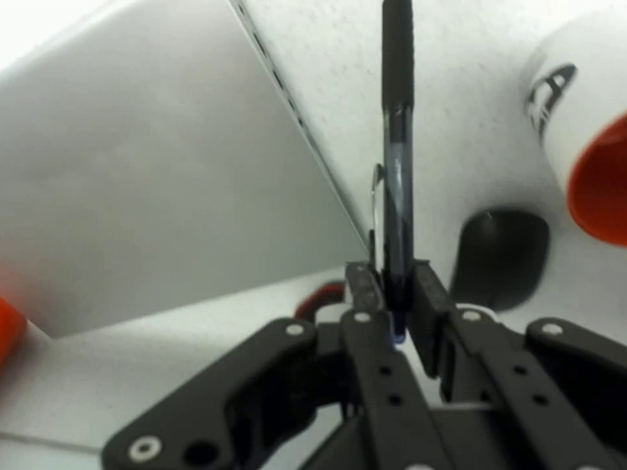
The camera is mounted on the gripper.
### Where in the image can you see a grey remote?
I can't find the grey remote in this picture.

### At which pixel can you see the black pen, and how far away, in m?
<400, 157>, 0.147 meters

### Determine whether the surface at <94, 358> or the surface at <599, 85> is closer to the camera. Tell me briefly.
The surface at <599, 85>.

